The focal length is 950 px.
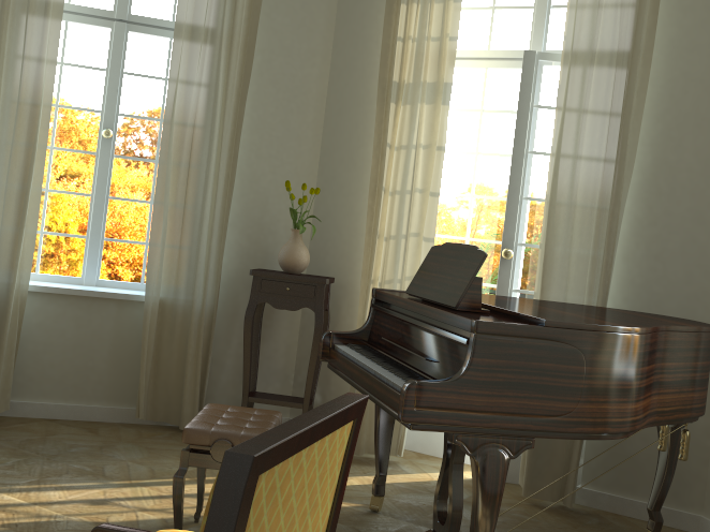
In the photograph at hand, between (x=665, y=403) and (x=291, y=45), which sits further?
(x=291, y=45)

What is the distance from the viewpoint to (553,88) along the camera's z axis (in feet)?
19.3

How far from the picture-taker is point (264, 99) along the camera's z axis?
652 cm

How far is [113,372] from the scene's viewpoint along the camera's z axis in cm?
639

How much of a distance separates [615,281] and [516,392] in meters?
2.17

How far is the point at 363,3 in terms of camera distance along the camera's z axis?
6495 mm

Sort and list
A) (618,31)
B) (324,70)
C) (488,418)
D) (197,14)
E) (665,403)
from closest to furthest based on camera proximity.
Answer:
(488,418)
(665,403)
(618,31)
(197,14)
(324,70)

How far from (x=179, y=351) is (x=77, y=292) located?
76 cm

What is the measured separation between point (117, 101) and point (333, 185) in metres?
1.59

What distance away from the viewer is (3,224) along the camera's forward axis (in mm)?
5938

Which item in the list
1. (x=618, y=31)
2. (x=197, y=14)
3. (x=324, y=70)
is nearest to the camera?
(x=618, y=31)

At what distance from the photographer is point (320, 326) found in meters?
6.13

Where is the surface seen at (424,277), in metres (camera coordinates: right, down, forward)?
(0.33, 0.05, 4.53)

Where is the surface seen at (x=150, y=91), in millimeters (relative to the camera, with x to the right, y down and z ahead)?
(-1426, -1218, 6642)

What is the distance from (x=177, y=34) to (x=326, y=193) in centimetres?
145

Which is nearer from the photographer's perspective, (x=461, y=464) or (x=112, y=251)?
(x=461, y=464)

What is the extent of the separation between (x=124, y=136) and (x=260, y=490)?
5.47 meters

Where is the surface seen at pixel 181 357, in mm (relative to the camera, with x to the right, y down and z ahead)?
(-1142, 603, 6339)

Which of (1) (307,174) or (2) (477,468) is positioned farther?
(1) (307,174)

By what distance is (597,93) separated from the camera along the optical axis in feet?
17.9

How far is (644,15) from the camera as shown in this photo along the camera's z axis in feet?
17.4

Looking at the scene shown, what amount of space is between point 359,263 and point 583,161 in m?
1.72

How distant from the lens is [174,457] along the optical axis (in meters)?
5.66
